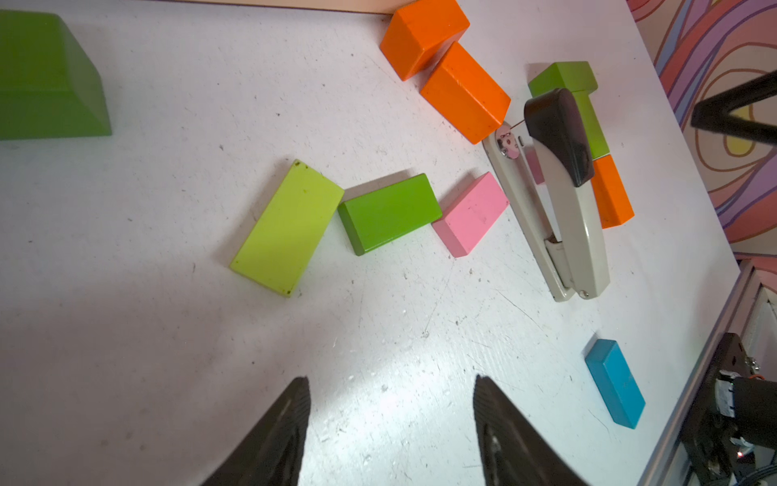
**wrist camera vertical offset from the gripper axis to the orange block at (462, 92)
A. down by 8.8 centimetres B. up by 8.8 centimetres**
B

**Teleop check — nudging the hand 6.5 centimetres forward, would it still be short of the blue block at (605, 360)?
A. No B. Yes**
B

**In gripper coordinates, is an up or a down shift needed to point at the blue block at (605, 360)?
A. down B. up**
A

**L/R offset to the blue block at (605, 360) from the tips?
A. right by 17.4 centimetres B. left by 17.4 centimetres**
A

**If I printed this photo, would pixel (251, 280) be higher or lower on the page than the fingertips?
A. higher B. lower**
A

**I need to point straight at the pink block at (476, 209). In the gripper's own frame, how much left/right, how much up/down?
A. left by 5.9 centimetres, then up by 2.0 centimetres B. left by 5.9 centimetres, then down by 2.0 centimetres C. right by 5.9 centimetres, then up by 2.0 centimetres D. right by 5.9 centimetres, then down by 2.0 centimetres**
C

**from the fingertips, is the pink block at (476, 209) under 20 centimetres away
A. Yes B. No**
A

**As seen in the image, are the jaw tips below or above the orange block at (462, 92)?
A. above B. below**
B

